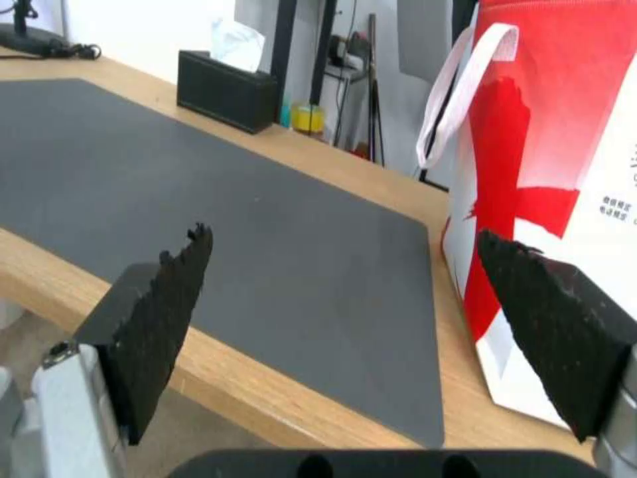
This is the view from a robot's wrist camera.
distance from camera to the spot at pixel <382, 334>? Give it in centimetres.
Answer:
34.6 centimeters
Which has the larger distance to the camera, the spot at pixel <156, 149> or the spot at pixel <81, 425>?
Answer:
the spot at pixel <156, 149>
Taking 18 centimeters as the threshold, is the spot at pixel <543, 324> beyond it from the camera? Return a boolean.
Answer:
false
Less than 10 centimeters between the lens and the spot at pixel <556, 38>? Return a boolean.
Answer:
false
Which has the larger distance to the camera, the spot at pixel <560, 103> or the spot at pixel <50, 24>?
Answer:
the spot at pixel <50, 24>
